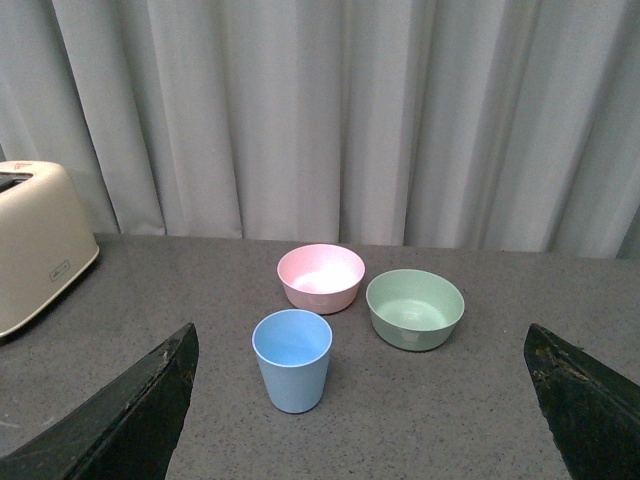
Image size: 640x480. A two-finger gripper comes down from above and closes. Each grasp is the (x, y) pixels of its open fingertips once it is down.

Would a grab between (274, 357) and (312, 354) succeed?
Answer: No

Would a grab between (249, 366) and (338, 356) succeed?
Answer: Yes

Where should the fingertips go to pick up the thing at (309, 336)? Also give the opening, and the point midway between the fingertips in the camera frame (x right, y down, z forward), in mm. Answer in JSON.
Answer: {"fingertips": [[248, 359], [338, 352]], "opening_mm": 90, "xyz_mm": [-27, 111, 396]}

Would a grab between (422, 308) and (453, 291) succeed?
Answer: Yes

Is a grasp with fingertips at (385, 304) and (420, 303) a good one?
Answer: No

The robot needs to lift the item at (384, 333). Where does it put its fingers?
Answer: [[351, 319], [388, 318]]

